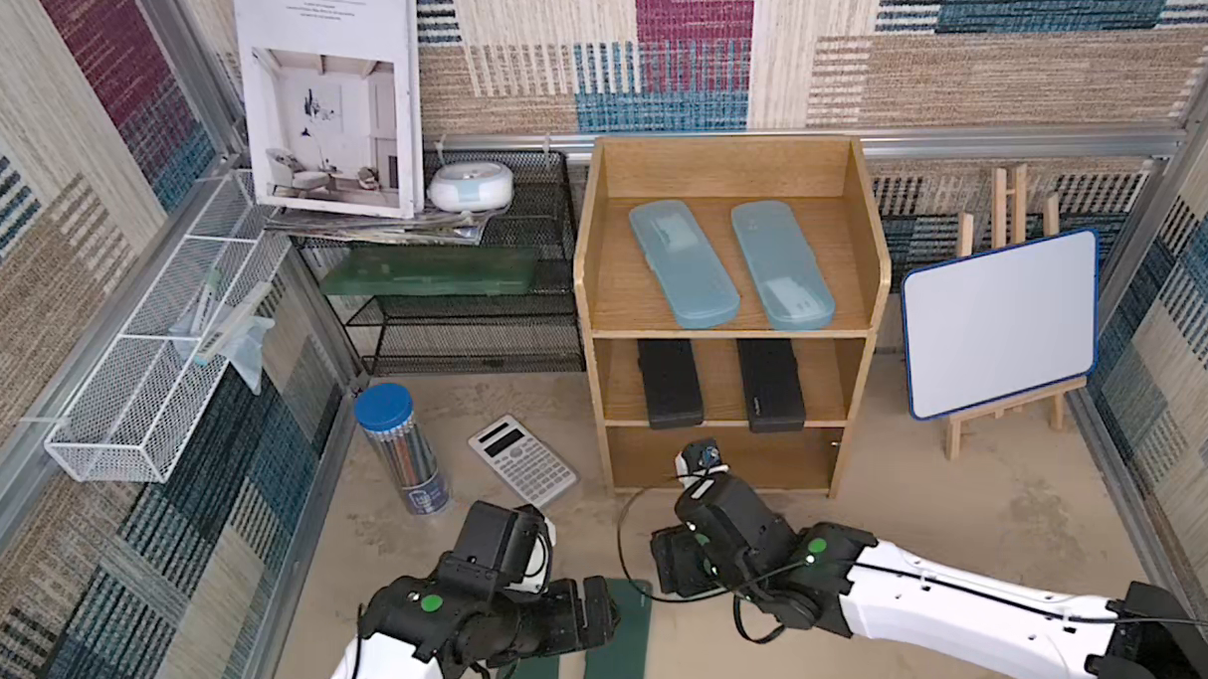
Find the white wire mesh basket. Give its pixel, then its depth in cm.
(134, 416), 71.9 cm
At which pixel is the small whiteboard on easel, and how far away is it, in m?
(982, 329), 1.005 m
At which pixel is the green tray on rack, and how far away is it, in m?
(364, 268), 1.009 m
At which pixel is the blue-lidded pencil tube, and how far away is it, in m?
(386, 410), 0.908 m
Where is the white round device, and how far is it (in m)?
(463, 185), 0.885 m
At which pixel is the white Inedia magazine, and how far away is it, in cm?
(330, 19), 77.2 cm
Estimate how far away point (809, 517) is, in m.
1.044
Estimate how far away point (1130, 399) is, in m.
1.125
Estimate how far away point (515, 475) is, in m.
1.080
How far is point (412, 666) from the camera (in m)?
0.512
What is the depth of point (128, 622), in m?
0.772
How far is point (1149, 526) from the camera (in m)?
1.084
